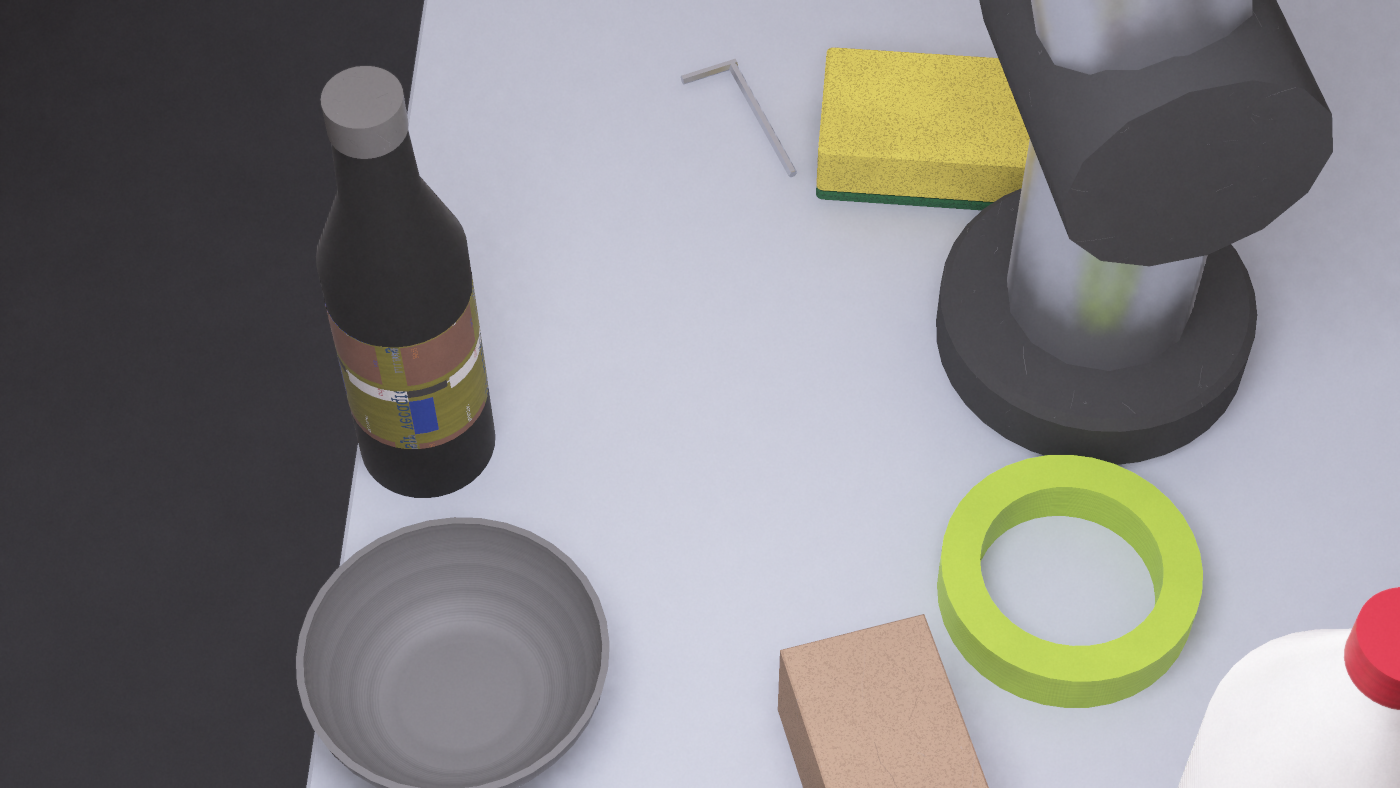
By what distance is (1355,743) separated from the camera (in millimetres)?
672

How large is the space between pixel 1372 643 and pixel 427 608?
461 millimetres

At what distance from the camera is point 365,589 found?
0.99 metres

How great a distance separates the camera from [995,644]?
0.98 meters

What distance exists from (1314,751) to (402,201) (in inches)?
15.81

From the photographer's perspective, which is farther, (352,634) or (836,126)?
(836,126)

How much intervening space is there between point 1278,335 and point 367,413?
1.356ft

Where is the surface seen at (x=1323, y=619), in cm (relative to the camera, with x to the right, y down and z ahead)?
(26.2, 9.5, 100.8)

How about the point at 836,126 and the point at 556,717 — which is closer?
the point at 556,717

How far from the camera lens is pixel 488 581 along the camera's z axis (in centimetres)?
100.4

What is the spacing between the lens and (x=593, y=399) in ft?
3.52

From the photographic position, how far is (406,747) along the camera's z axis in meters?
0.97

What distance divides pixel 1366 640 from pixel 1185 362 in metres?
0.40

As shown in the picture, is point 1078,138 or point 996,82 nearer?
point 1078,138

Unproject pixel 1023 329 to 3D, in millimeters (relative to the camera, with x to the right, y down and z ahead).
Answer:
(142, -28, 1048)

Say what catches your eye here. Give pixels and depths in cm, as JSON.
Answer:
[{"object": "hex key", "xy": [752, 104], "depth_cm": 116.3}, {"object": "bottle", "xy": [400, 299], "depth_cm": 92.7}]

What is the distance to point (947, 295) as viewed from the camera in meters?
1.06

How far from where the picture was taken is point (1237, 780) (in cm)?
70.4
